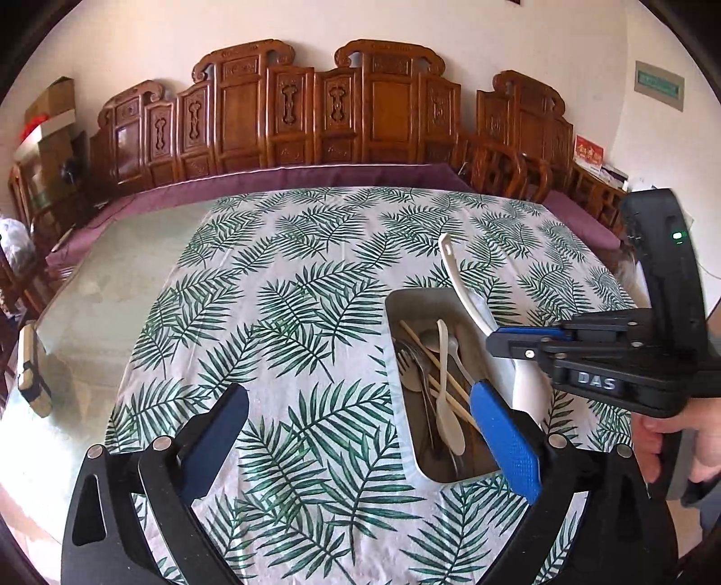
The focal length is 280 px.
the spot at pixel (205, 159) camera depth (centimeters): 106
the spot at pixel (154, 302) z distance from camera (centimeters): 35
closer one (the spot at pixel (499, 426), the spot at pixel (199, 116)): spot at pixel (499, 426)
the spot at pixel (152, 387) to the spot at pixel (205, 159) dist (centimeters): 126
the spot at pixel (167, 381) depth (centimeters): 26
